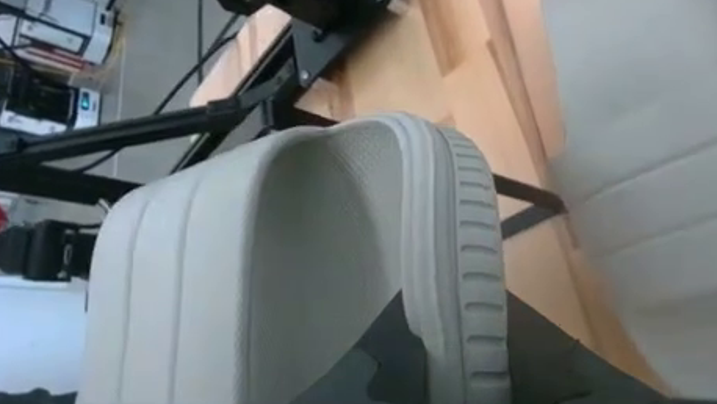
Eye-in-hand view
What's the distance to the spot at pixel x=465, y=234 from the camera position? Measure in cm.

That's 9.2 centimeters.

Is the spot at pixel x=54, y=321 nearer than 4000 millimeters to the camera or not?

yes

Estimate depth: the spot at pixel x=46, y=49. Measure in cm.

Somewhere near 487.6 centimeters.

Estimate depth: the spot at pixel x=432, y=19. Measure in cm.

38.5 centimeters or so.

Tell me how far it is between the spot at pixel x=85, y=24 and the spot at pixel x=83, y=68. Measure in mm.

Around 404 millimeters.

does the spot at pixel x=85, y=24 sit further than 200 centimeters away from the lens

yes

